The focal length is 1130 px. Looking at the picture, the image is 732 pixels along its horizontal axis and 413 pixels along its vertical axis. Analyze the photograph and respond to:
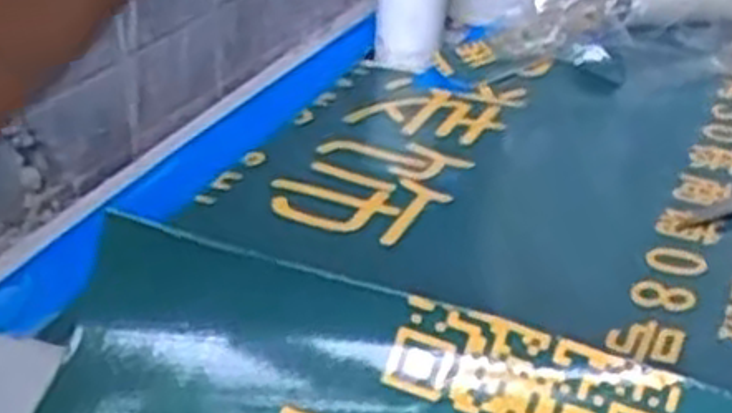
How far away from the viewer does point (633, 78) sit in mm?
802

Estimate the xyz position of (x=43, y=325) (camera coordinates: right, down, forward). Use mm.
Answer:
(-147, 55, 524)

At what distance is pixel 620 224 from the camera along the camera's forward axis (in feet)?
2.71

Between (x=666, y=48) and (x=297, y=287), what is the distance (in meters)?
0.45

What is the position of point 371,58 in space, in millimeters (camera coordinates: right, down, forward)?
(5, -108, 837)

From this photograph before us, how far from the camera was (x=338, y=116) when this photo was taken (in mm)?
736

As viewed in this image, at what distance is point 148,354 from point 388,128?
31.9 centimetres

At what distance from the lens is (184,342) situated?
443mm

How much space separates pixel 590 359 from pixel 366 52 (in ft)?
1.45

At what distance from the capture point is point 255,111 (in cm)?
74.3

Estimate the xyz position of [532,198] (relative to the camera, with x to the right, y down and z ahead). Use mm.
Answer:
(120, -6, 804)

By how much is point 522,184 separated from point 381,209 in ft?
0.65

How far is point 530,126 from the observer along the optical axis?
2.581ft

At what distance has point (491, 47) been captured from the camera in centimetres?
82.0

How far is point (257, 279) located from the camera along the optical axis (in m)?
0.45

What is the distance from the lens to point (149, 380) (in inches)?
17.17

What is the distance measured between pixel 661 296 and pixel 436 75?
303mm

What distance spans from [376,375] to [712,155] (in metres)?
0.34
